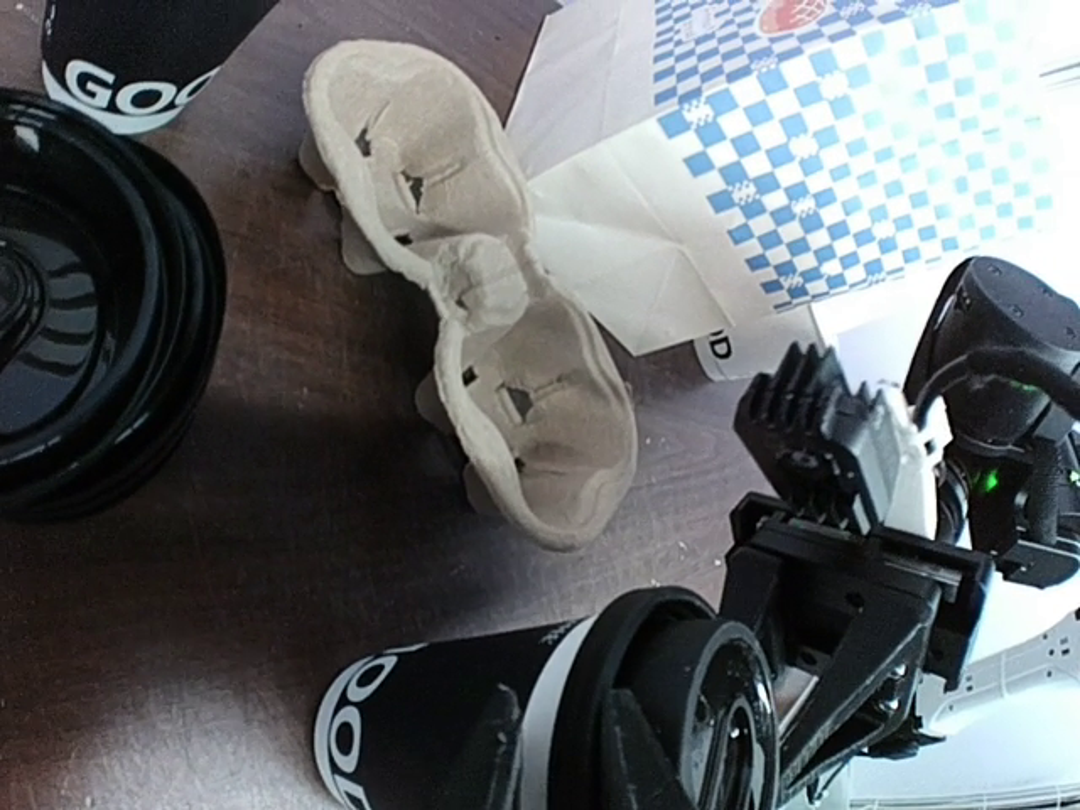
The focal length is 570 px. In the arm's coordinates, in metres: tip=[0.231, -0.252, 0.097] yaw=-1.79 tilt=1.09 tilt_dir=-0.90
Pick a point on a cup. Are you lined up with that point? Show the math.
Cup: pixel (129, 66)
Spot straight below the gripper: (310, 661)
Gap right in the image ~ -0.108 m
Gap up in the image ~ 0.149 m
Image right, in the arm's axes = (cos(yaw), sin(yaw)) = (cos(-1.79), sin(-1.79)) = (-0.217, -0.976)
Image up, in the arm's axes = (-sin(yaw), cos(yaw)) = (0.976, -0.217)
Move = gap right * image right + gap up * image up = -0.108 * (-0.217, -0.976) + 0.149 * (0.976, -0.217) = (0.169, 0.073) m
Goal = tip + move = (0.231, -0.252) + (0.169, 0.073) = (0.400, -0.179) m
Length of the move = sqrt(0.169**2 + 0.073**2) = 0.184 m
Lined up (within 0.02 m)? 0.184 >= 0.02, so no
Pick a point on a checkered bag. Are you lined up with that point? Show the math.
Checkered bag: pixel (739, 161)
Spot straight below the gripper: (310, 661)
Gap right in the image ~ 0.106 m
Gap up in the image ~ 0.205 m
Image right, in the arm's axes = (cos(yaw), sin(yaw)) = (cos(-1.79), sin(-1.79)) = (-0.217, -0.976)
Image up, in the arm's axes = (-sin(yaw), cos(yaw)) = (0.976, -0.217)
Move = gap right * image right + gap up * image up = 0.106 * (-0.217, -0.976) + 0.205 * (0.976, -0.217) = (0.177, -0.148) m
Goal = tip + move = (0.231, -0.252) + (0.177, -0.148) = (0.408, -0.400) m
Length of the move = sqrt(0.177**2 + (-0.148)**2) = 0.231 m
Lined up (within 0.02 m)? 0.231 >= 0.02, so no
